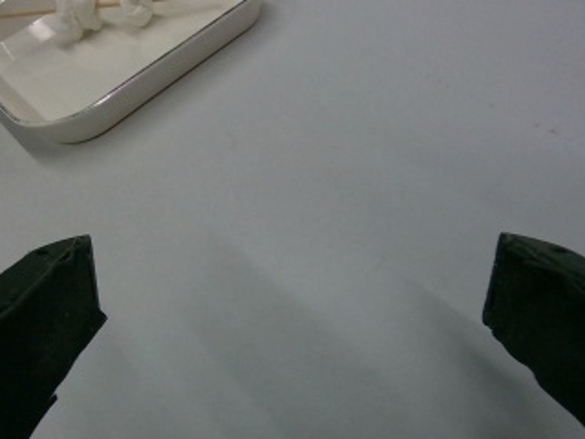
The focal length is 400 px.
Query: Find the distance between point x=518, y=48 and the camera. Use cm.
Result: The depth is 17.7 cm.
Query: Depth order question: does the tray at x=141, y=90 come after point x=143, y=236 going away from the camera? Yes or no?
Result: Yes
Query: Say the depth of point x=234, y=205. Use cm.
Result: That's 14.5 cm.
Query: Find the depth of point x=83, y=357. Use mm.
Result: Around 117 mm.
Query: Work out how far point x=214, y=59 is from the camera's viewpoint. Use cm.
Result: Close to 19.9 cm.
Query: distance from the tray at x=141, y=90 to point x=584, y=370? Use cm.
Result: ~17.8 cm
